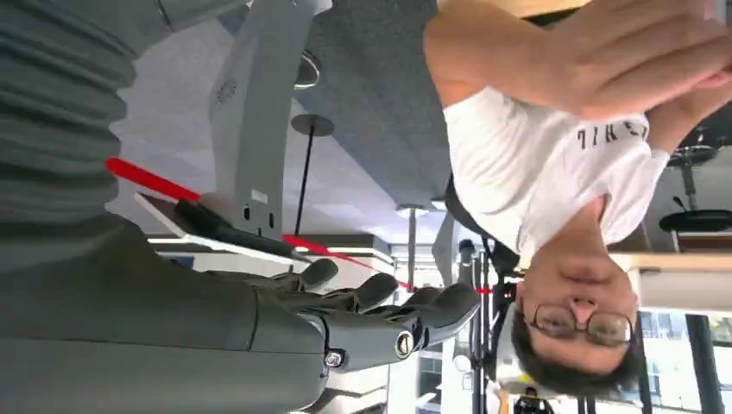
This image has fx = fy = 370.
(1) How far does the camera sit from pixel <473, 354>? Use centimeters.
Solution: 168.6 cm
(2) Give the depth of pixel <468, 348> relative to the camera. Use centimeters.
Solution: 169.4 cm
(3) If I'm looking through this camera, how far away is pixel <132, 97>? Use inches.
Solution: 88.4 in
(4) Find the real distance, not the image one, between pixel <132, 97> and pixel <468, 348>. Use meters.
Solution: 2.363 m
